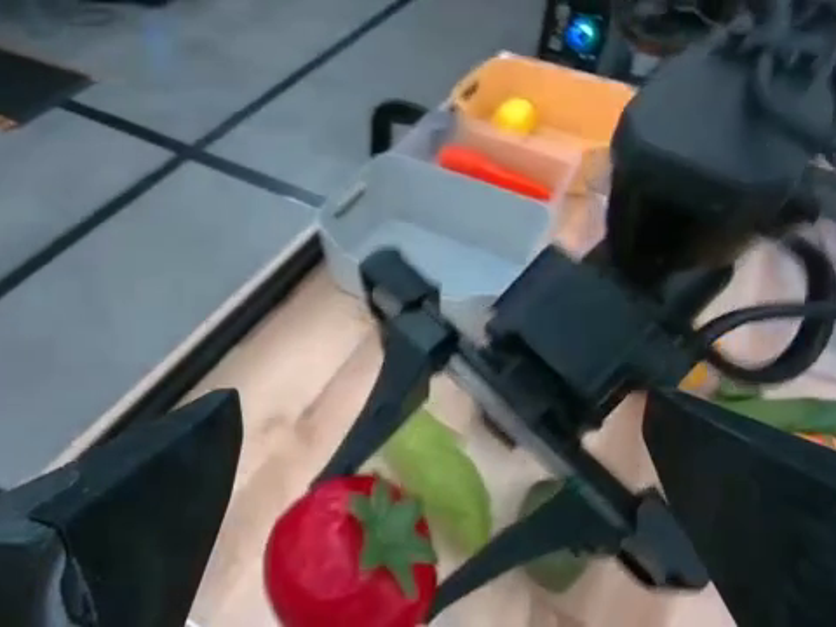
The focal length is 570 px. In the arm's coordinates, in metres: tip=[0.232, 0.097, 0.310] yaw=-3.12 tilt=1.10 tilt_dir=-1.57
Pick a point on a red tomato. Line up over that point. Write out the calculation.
Red tomato: at (326, 593)
Where the gripper would land: (412, 602)
Offset right in the picture: about -0.030 m
Offset up in the picture: about 0.003 m
Picture right, in the arm's axes = (cos(yaw), sin(yaw)) = (cos(-3.12), sin(-3.12)) = (-1.000, -0.022)
Picture up, in the arm's axes = (-sin(yaw), cos(yaw)) = (0.022, -1.000)
Move = offset right * picture right + offset up * picture up = -0.030 * (-1.000, -0.022) + 0.003 * (0.022, -1.000) = (0.030, -0.002) m
Target = tip + move = (0.232, 0.097) + (0.030, -0.002) = (0.262, 0.095) m
Distance to move = sqrt(0.030^2 + (-0.002)^2) = 0.030 m
Already lined up (within 0.02 m)? 0.030 >= 0.02, so no
